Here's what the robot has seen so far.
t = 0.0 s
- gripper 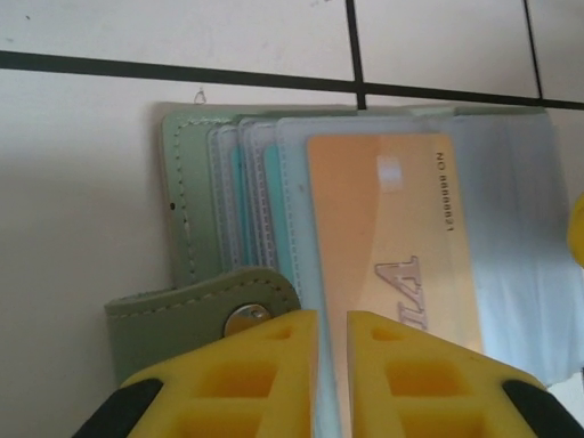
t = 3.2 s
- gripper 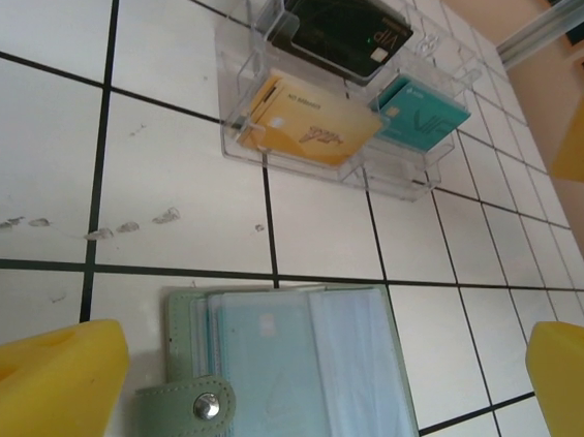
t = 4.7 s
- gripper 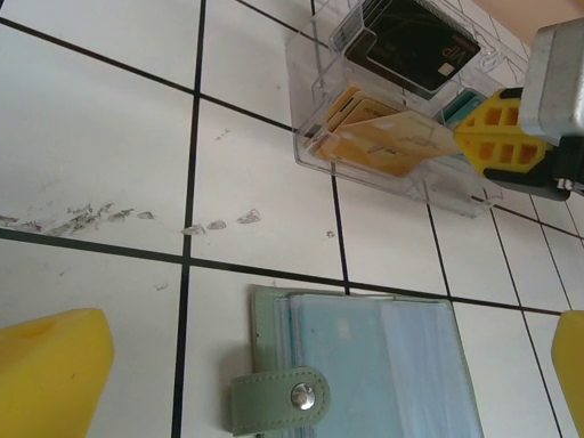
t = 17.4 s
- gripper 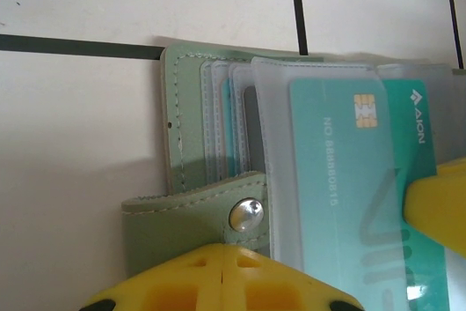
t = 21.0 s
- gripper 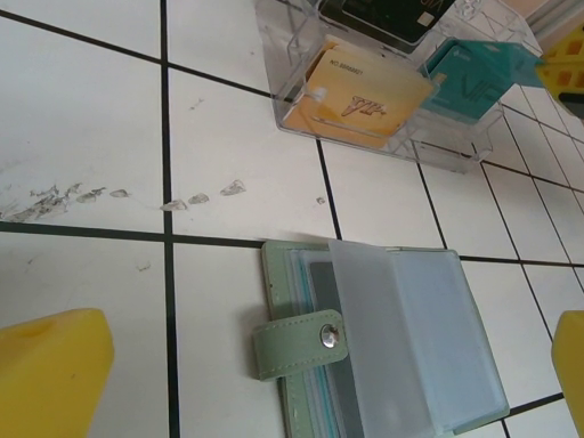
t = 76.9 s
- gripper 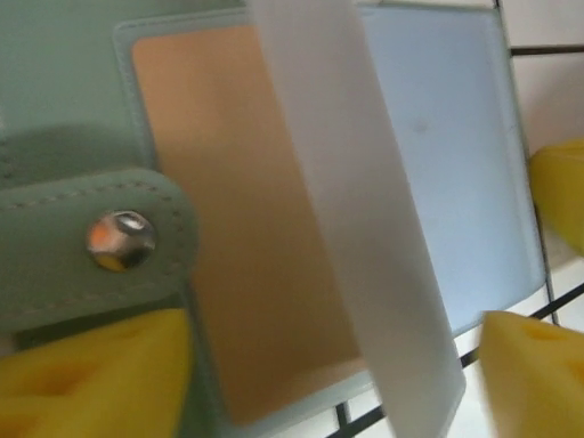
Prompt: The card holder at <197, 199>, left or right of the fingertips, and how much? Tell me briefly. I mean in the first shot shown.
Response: Maybe 3 cm left.

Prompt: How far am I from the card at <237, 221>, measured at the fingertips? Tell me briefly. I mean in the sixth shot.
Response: About 3 cm from the card at <237, 221>.

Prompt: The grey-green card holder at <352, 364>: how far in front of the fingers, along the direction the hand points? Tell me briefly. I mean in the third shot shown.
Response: About 9 cm.

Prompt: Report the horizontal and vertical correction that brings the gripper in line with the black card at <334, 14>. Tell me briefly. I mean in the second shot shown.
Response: It needs 1 cm right and 6 cm up.

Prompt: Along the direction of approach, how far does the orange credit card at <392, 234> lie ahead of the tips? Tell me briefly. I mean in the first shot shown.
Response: 4 cm.

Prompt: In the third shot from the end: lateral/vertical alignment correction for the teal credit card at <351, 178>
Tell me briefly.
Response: Slide 4 cm right and 1 cm up.

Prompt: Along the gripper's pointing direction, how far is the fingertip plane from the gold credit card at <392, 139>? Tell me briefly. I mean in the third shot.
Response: Looks like 21 cm.

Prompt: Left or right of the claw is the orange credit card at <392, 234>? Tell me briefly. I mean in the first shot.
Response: From what I can see, right.

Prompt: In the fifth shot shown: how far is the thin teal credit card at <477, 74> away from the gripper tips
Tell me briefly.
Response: Looks like 29 cm.

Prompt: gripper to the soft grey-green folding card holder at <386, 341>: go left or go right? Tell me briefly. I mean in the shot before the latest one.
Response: That's right.

